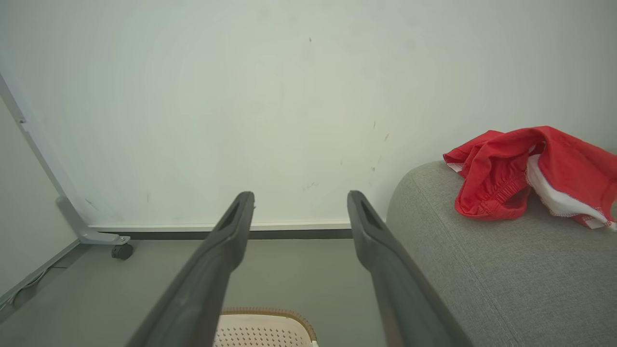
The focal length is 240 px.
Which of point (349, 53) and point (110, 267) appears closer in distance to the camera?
point (349, 53)

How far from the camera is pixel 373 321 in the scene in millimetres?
542

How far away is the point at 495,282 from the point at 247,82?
24.48 inches

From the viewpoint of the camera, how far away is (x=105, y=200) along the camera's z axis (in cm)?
80.8

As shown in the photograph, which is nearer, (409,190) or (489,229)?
(489,229)

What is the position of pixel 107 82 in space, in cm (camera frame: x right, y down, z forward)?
(-55.8, -30.4, 60.9)

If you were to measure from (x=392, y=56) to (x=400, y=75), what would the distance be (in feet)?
0.153

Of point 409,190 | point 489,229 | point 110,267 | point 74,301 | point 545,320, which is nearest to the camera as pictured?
point 545,320

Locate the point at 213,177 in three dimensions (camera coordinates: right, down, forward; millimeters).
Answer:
(-299, -48, 720)

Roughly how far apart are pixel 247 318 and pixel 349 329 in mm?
241

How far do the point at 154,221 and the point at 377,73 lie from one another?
0.875m

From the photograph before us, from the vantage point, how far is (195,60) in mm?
566

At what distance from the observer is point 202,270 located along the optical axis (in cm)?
7.1

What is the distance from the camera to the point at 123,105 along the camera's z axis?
0.636m

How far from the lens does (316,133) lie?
24.55 inches

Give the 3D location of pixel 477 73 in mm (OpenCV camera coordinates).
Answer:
(390, -276, 516)

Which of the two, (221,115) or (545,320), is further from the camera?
(221,115)

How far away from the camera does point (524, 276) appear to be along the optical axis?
23.5 cm

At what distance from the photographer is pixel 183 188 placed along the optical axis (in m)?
0.752

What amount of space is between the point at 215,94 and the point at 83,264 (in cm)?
79.2

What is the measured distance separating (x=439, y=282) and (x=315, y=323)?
1.164 feet

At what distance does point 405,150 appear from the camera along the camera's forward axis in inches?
24.47

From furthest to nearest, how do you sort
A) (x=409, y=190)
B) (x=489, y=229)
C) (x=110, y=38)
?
(x=110, y=38)
(x=409, y=190)
(x=489, y=229)
